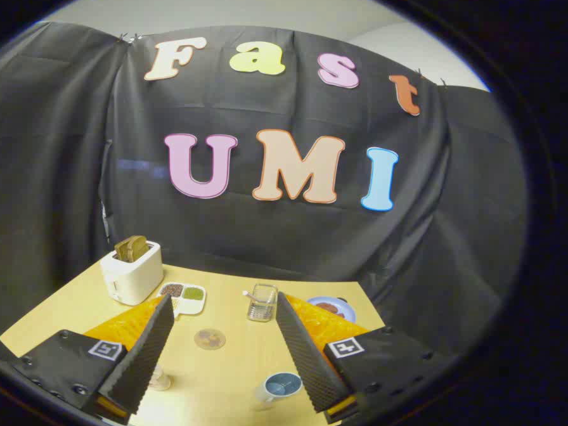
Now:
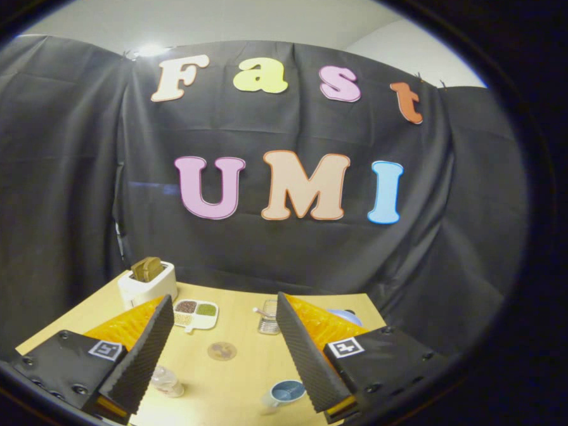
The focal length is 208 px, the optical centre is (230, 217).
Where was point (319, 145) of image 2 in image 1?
[314, 127]
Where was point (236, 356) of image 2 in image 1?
[225, 345]
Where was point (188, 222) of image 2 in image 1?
[176, 201]
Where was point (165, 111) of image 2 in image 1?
[158, 89]
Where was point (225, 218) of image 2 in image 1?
[214, 197]
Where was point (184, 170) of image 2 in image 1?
[173, 147]
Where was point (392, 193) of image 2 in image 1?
[386, 180]
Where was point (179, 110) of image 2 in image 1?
[172, 88]
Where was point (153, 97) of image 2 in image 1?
[146, 76]
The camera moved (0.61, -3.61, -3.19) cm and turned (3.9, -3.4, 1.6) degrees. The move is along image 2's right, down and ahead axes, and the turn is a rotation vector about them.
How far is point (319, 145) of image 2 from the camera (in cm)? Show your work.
Match in image 1: (314, 127)
Lens distortion: too large to triangulate
Depth by eye ≈ 75.9 cm
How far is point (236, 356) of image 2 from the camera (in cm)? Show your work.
Match in image 1: (225, 345)
Lens distortion: too large to triangulate
Depth by eye ≈ 45.6 cm
